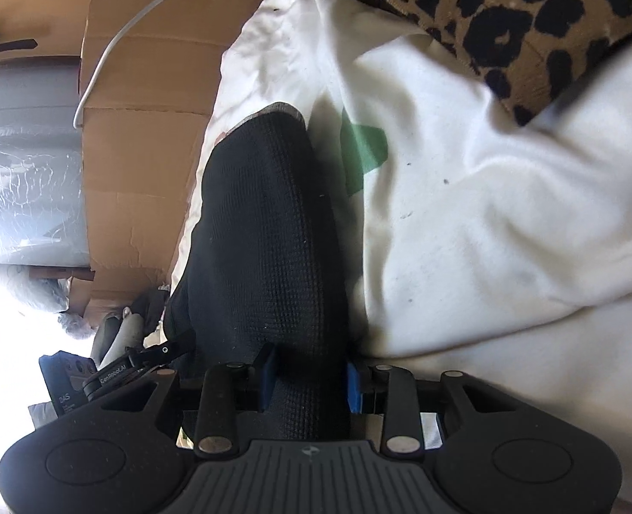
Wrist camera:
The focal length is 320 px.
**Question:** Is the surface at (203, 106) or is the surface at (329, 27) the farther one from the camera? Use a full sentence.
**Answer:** Between the surface at (203, 106) and the surface at (329, 27), the object deeper in the scene is the surface at (203, 106).

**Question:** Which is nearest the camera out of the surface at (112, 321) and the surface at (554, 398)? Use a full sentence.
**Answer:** Between the surface at (112, 321) and the surface at (554, 398), the one closer to the camera is the surface at (554, 398).

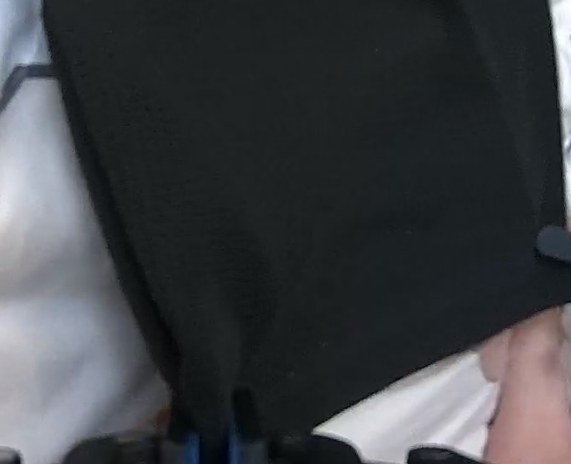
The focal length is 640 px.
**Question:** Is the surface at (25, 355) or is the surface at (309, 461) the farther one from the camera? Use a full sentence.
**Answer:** Between the surface at (25, 355) and the surface at (309, 461), the object deeper in the scene is the surface at (25, 355).

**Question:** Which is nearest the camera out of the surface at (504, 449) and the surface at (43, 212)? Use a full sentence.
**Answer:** Between the surface at (504, 449) and the surface at (43, 212), the one closer to the camera is the surface at (43, 212).

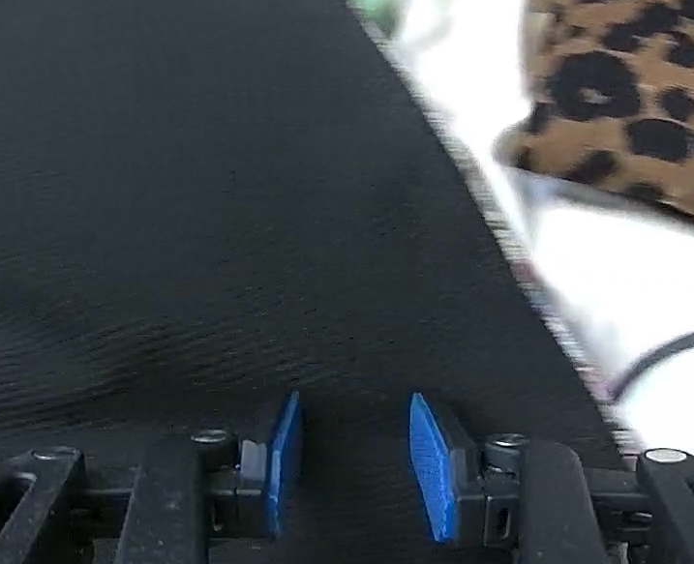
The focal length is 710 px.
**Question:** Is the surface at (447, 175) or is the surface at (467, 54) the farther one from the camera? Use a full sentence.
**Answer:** Between the surface at (447, 175) and the surface at (467, 54), the object deeper in the scene is the surface at (467, 54).

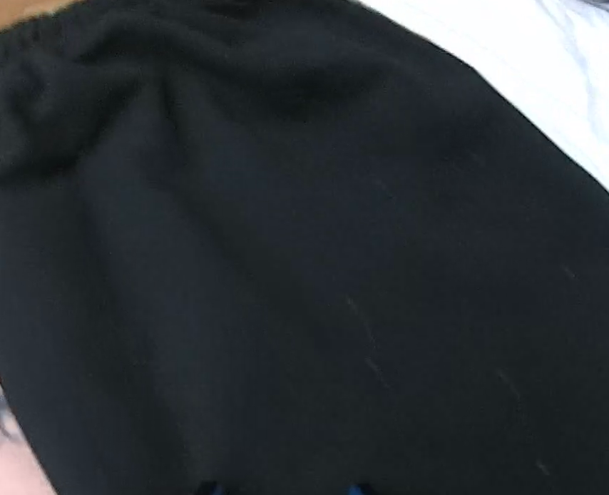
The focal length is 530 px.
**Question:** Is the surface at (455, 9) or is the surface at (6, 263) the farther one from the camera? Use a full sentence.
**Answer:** Between the surface at (455, 9) and the surface at (6, 263), the object deeper in the scene is the surface at (455, 9).

